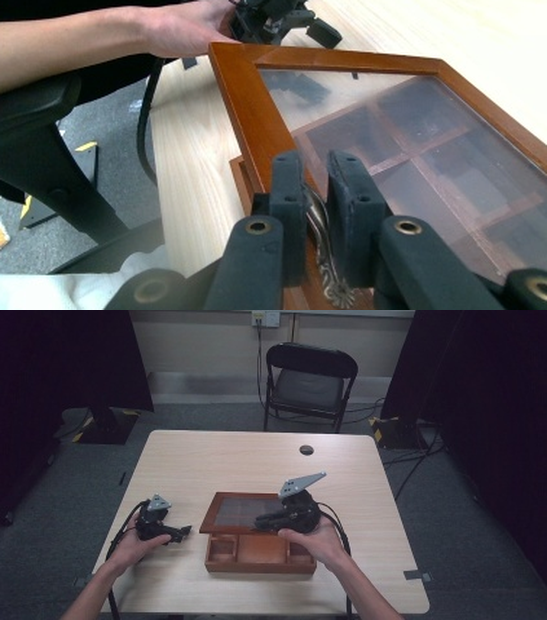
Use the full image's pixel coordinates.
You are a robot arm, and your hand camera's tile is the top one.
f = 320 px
In camera coordinates, point x=417, y=3 has a depth of 41.2cm.
In camera coordinates, the small metal handle at x=322, y=237 has a depth of 10.2cm.
In camera coordinates, point x=201, y=252 has a depth of 28.8cm.
